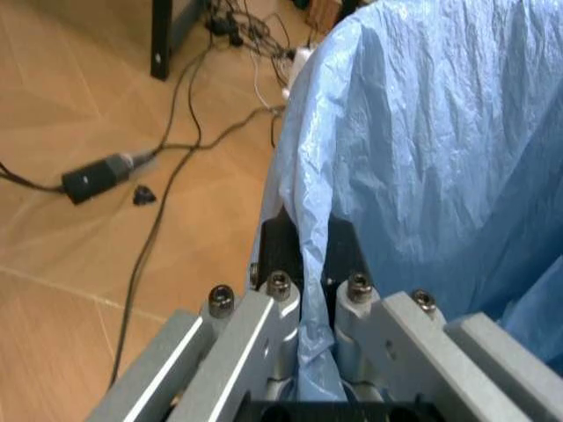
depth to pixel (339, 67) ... 11.0 centimeters
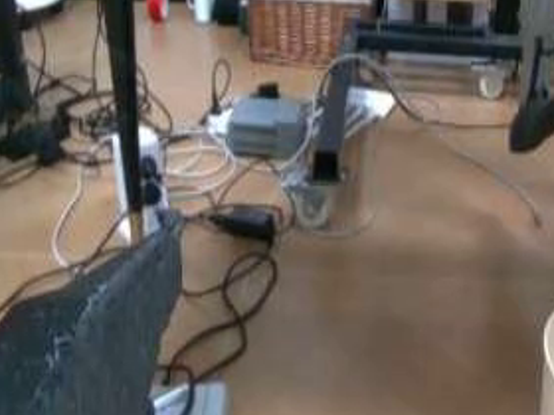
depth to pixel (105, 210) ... 148.8 centimeters
